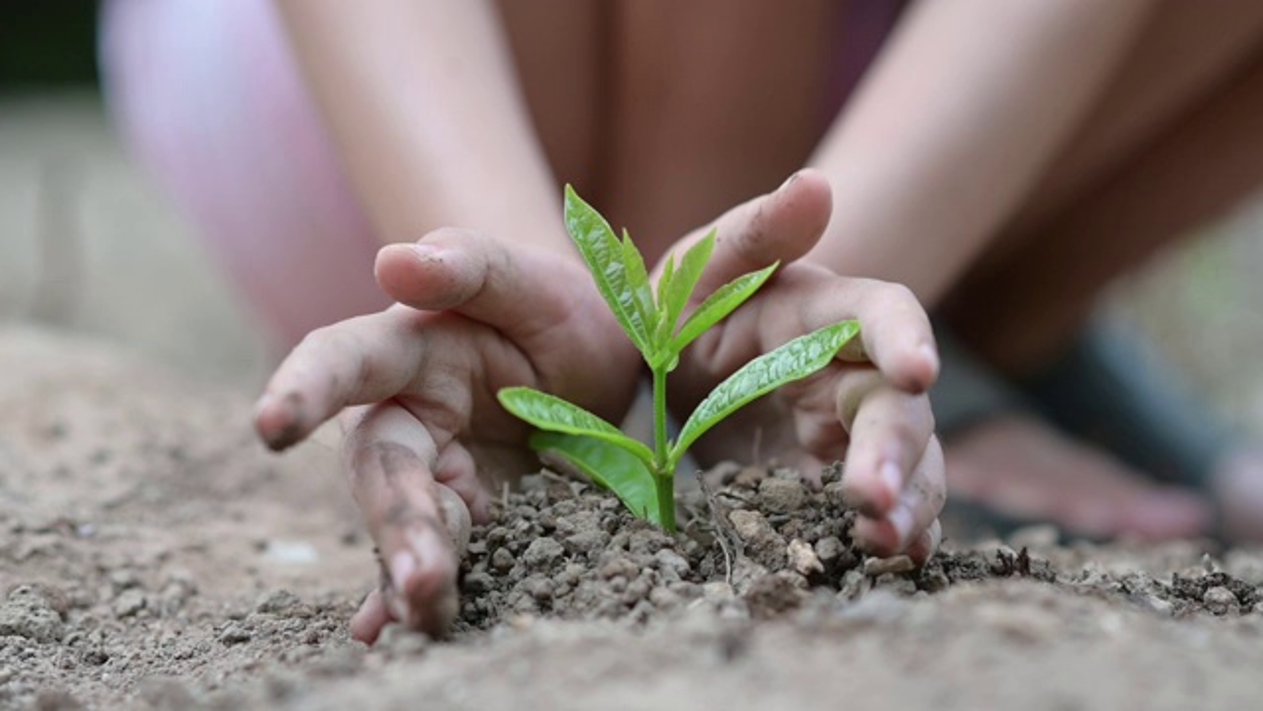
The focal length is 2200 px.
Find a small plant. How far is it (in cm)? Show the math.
Location: (662, 360)
Opposite edges: (594, 478), (713, 234)
Apparent size = √((713 - 594)² + (478 - 234)²) = 271 px
Actual size ≈ 7.8 cm
Depth = focal length × actual size / apparent size = 2200 × 7.8 / 271 = 63.3 cm
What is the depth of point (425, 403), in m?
0.641
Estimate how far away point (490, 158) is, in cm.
78.6
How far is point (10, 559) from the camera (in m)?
0.759
